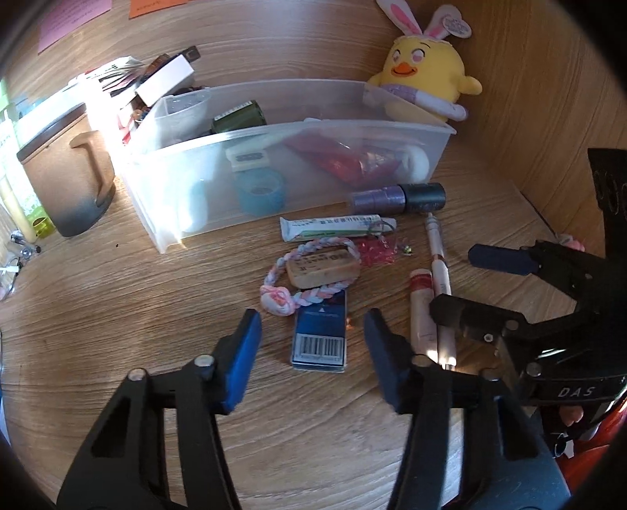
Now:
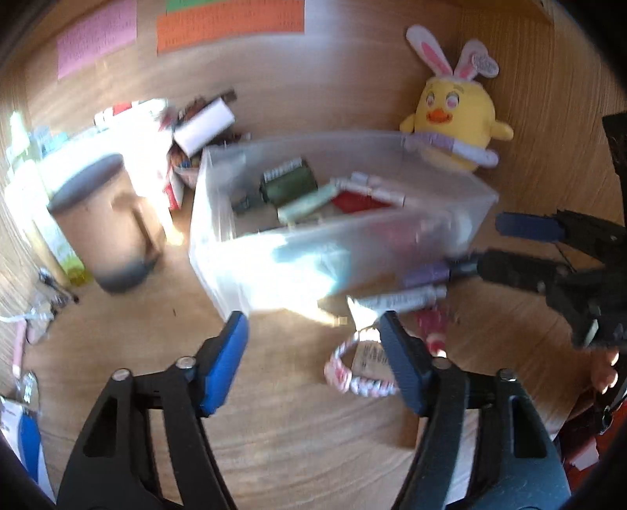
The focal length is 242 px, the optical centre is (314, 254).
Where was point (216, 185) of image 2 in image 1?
[171, 131]
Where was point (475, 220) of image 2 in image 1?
[432, 157]
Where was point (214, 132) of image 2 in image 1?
[175, 86]
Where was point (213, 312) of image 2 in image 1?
[148, 240]
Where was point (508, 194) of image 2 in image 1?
[479, 151]
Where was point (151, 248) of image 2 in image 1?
[103, 188]
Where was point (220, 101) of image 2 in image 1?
[180, 56]
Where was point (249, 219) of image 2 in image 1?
hidden
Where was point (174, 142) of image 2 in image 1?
[137, 96]
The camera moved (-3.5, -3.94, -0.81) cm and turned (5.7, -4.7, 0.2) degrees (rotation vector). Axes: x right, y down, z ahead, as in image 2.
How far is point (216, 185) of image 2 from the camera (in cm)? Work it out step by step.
Same point in image 1: (171, 131)
Lens distortion: too large to triangulate
Depth by eye: about 24.7 cm
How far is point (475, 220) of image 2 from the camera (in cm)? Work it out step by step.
Same point in image 1: (432, 157)
Lens distortion: too large to triangulate
Depth by eye: about 19.3 cm
